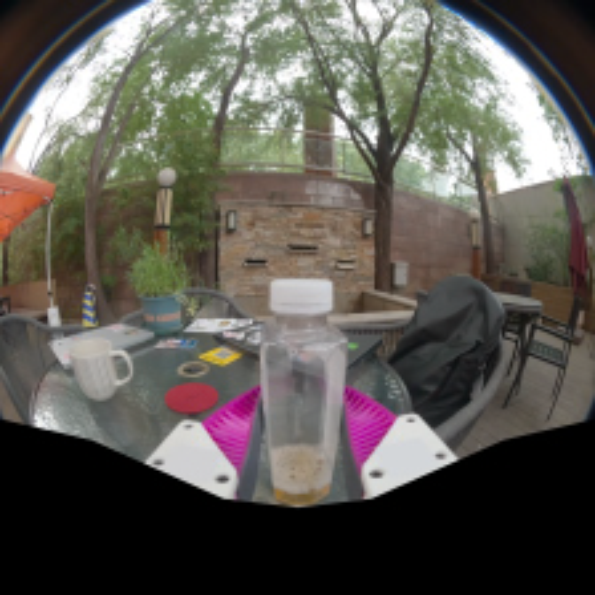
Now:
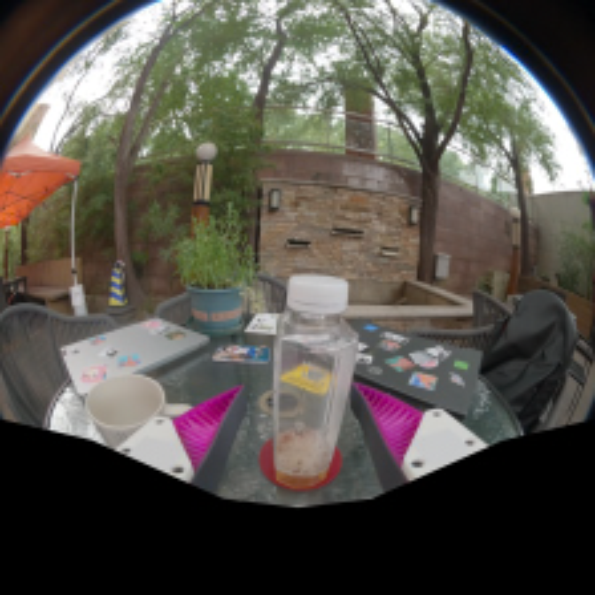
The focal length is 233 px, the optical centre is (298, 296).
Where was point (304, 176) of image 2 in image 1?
[259, 197]
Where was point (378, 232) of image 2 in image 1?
[333, 246]
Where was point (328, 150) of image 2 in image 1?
[282, 169]
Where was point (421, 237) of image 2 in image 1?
[376, 248]
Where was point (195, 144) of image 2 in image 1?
[157, 169]
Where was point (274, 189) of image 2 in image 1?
[231, 211]
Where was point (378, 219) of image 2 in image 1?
[332, 233]
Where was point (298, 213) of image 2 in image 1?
[254, 233]
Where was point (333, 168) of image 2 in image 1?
[287, 187]
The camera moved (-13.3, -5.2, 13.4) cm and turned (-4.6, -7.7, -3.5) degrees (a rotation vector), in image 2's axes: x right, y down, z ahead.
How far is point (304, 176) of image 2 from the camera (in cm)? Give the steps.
In image 1: (259, 197)
Lens distortion: too large to triangulate
Depth by eye ≈ 296.8 cm
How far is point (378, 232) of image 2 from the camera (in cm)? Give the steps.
In image 1: (333, 246)
Lens distortion: small
With the camera's turn undone = (333, 246) rotated by (4.6, 7.7, 3.5) degrees = (371, 227)
Parallax in x = 371 - 378 = -7 px, too small to triangulate
Depth by eye ≈ 326.1 cm
